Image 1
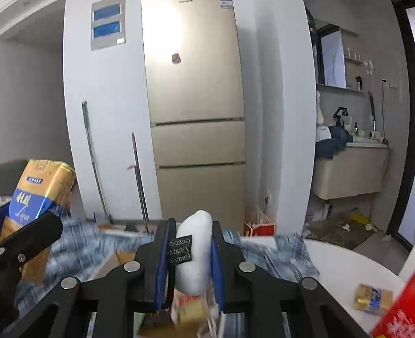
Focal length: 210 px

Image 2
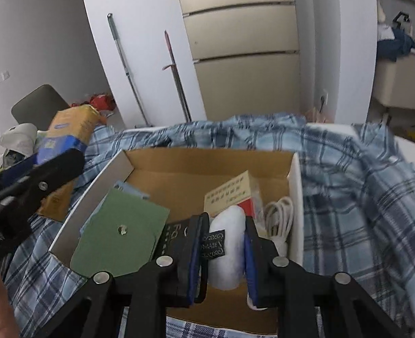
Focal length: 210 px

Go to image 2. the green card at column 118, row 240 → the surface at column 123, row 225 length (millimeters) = 16
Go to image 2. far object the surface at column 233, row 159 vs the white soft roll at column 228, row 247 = surface at column 233, row 159
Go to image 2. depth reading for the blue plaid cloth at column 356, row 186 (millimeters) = 184
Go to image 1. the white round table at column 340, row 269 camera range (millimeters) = 349
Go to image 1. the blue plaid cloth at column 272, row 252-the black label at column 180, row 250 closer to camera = black label
